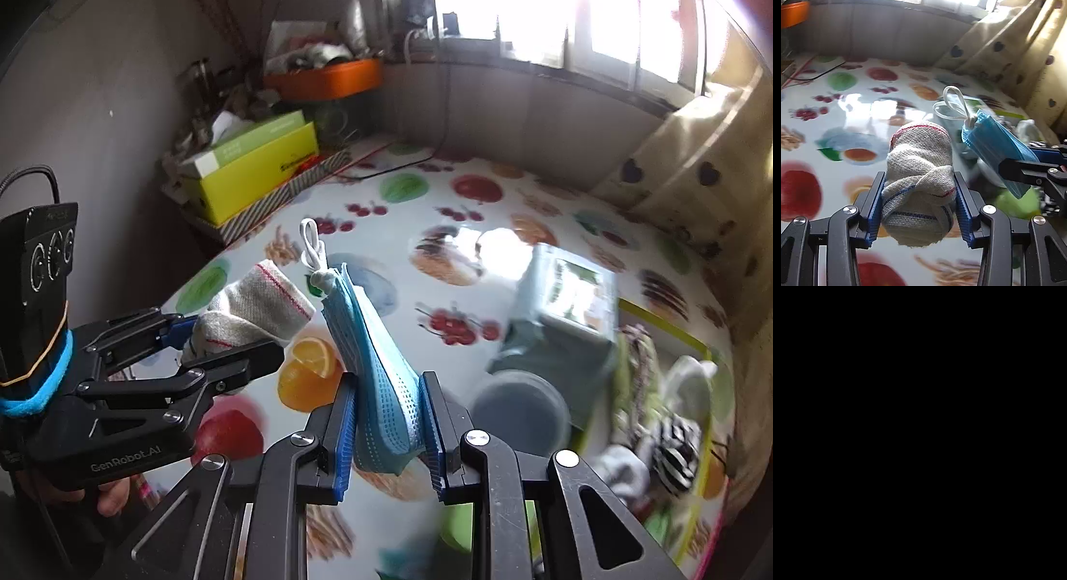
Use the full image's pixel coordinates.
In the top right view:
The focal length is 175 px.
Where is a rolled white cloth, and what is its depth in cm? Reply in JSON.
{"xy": [921, 157], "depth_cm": 10.2}
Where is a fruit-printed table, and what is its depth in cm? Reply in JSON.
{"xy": [804, 140], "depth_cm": 24.9}
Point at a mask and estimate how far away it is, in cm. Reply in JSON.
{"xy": [991, 146], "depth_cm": 13.5}
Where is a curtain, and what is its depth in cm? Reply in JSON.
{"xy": [1045, 41], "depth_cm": 51.5}
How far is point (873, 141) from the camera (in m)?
0.287
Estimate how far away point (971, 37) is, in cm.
56.3
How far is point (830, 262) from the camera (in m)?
0.044
